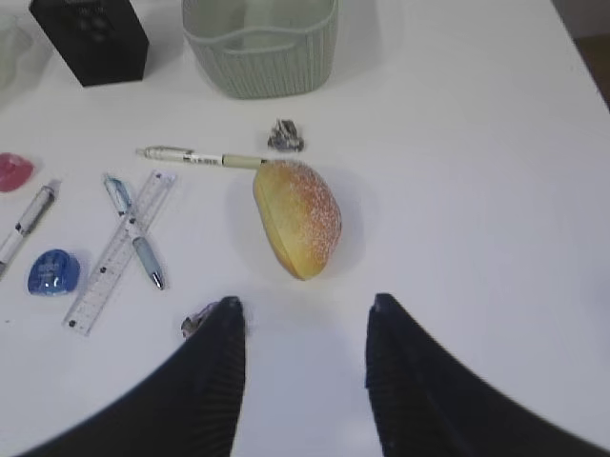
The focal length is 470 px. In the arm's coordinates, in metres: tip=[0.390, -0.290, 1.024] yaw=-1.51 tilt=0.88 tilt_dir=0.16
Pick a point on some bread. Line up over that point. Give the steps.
Bread: at (299, 211)
Going straight down, the gripper lands at: (337, 388)
Gap right in the picture ≈ -0.020 m
Gap up in the picture ≈ 0.121 m
Picture right, in the arm's axes = (cos(yaw), sin(yaw)) = (cos(-1.51), sin(-1.51)) = (0.061, -0.998)
Picture up, in the arm's axes = (-sin(yaw), cos(yaw)) = (0.998, 0.061)
Move = gap right × picture right + gap up × picture up = -0.020 × (0.061, -0.998) + 0.121 × (0.998, 0.061) = (0.120, 0.027) m
Goal = tip + move = (0.390, -0.290) + (0.120, 0.027) = (0.510, -0.263) m
Distance to move = √(0.120² + 0.027²) = 0.123 m
Already lined up (within 0.02 m)? 0.123 ≥ 0.02, so no
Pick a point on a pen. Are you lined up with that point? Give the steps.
Pen: at (43, 200)
Going straight down, the gripper lands at: (337, 388)
Gap right in the picture ≈ -0.275 m
Gap up in the picture ≈ 0.180 m
Picture right, in the arm's axes = (cos(yaw), sin(yaw)) = (cos(-1.51), sin(-1.51)) = (0.061, -0.998)
Picture up, in the arm's axes = (-sin(yaw), cos(yaw)) = (0.998, 0.061)
Move = gap right × picture right + gap up × picture up = -0.275 × (0.061, -0.998) + 0.180 × (0.998, 0.061) = (0.163, 0.285) m
Goal = tip + move = (0.390, -0.290) + (0.163, 0.285) = (0.553, -0.005) m
Distance to move = √(0.163² + 0.285²) = 0.328 m
Lined up (within 0.02 m)? 0.328 ≥ 0.02, so no
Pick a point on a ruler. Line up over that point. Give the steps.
Ruler: at (91, 300)
Going straight down, the gripper lands at: (337, 388)
Gap right in the picture ≈ -0.203 m
Gap up in the picture ≈ 0.076 m
Picture right, in the arm's axes = (cos(yaw), sin(yaw)) = (cos(-1.51), sin(-1.51)) = (0.061, -0.998)
Picture up, in the arm's axes = (-sin(yaw), cos(yaw)) = (0.998, 0.061)
Move = gap right × picture right + gap up × picture up = -0.203 × (0.061, -0.998) + 0.076 × (0.998, 0.061) = (0.063, 0.207) m
Goal = tip + move = (0.390, -0.290) + (0.063, 0.207) = (0.453, -0.083) m
Distance to move = √(0.063² + 0.207²) = 0.216 m
Already lined up (within 0.02 m)? 0.216 ≥ 0.02, so no
